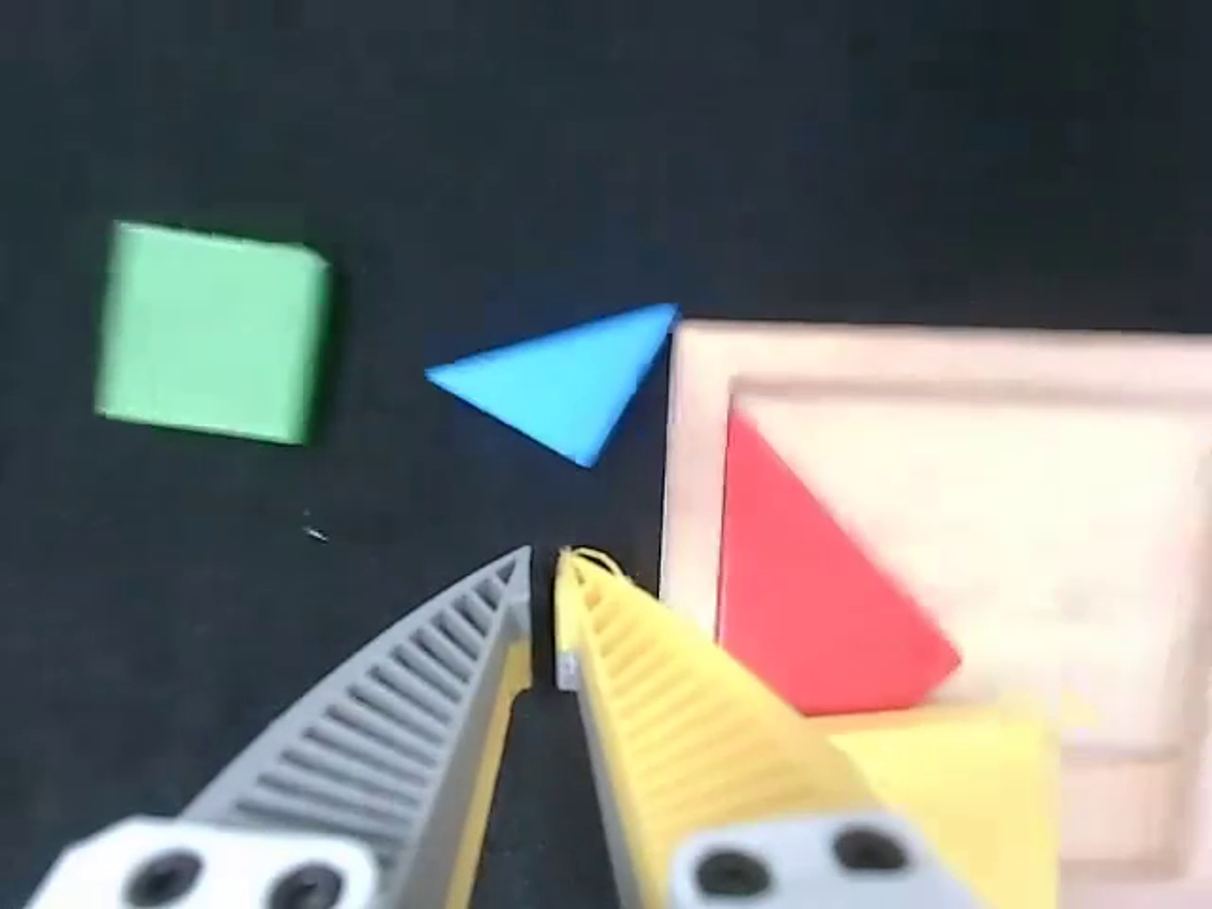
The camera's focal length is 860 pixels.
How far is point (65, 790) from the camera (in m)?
0.170
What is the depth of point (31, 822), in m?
0.171
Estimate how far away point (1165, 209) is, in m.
0.166
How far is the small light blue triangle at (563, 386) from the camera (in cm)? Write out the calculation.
Real size ≈ 2.6 cm
Endpoints: (549, 333), (586, 466)
Size in pixels = √((586 − 549)² + (466 − 333)²) = 138 px
Distance from the camera = focal length × real size ÷ size in pixels = 860 × 2.6 ÷ 138 = 16.2 cm
